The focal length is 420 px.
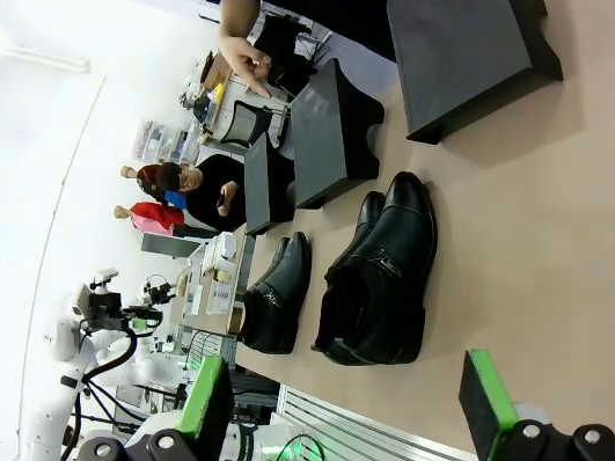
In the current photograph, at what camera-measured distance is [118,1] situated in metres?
3.94

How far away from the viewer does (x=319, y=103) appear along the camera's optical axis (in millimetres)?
794

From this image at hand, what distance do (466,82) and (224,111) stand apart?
4.43 m

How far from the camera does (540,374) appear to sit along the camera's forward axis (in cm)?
32.8

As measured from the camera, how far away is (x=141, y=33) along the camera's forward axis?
449.8cm

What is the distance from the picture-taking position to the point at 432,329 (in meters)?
0.49

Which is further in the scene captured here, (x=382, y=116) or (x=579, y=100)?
(x=382, y=116)

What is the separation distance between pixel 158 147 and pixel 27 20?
8.569 feet

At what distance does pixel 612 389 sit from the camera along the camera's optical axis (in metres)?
0.26

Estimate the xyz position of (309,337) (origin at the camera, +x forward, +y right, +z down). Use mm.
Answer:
(803, 3, 210)

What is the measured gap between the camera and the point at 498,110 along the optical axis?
47.0 cm

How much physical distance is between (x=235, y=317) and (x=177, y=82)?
4.55m

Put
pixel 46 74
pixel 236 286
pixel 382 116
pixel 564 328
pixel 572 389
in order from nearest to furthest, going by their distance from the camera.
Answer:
pixel 572 389
pixel 564 328
pixel 382 116
pixel 236 286
pixel 46 74

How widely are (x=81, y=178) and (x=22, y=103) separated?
141.2 centimetres

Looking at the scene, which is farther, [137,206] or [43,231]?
[137,206]

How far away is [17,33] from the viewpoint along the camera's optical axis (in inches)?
160.34

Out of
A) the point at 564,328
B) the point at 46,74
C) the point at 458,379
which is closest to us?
the point at 564,328

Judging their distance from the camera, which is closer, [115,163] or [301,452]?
[301,452]

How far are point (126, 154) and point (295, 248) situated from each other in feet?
16.34

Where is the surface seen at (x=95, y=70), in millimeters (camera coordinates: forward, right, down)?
(5070, -2990, -2264)

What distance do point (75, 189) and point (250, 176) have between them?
14.440ft

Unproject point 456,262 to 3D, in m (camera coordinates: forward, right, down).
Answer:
(0.481, 0.180, 0.038)

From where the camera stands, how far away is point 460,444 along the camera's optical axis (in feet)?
1.27
